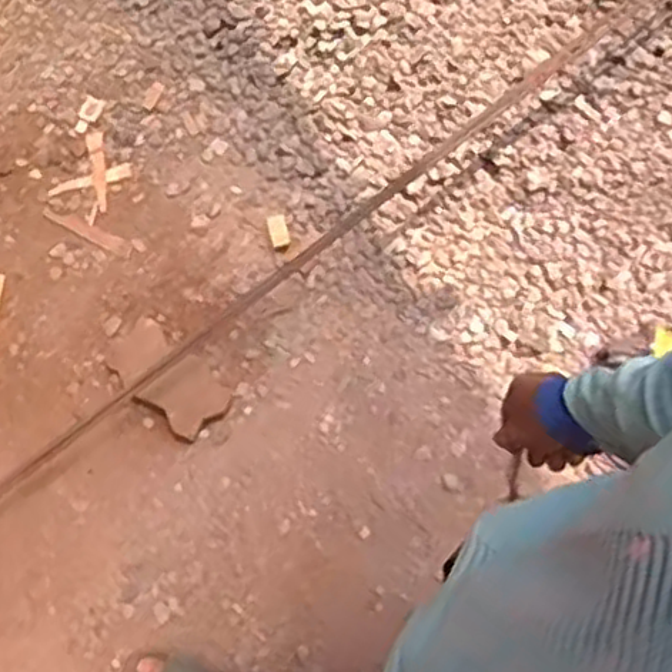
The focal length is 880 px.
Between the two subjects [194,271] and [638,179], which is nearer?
[638,179]

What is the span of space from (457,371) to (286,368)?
285 millimetres

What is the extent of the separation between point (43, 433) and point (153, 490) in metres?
0.211

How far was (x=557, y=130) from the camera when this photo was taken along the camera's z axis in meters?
1.398

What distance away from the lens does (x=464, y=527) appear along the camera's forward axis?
4.673 ft

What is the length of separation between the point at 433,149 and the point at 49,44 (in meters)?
0.770

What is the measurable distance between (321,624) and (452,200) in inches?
27.63

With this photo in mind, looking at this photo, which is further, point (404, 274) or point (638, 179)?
point (404, 274)

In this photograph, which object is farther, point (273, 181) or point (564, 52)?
point (273, 181)

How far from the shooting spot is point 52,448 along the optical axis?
4.810 feet

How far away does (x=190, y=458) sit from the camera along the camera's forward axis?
1.462 metres

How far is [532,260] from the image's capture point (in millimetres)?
1453

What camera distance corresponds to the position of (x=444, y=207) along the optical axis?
1.491 metres

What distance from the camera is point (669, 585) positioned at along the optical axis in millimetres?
286

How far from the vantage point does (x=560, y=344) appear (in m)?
1.437

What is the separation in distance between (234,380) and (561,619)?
118.2 centimetres

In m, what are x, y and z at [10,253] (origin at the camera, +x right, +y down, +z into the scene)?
(-0.586, -0.150, 1.552)

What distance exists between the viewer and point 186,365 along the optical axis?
148.4cm

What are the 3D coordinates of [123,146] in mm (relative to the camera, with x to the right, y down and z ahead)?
(-393, -352, 1584)

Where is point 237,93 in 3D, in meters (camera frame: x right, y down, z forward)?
(-0.182, -0.449, 1.585)

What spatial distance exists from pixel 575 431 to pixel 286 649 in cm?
84.5
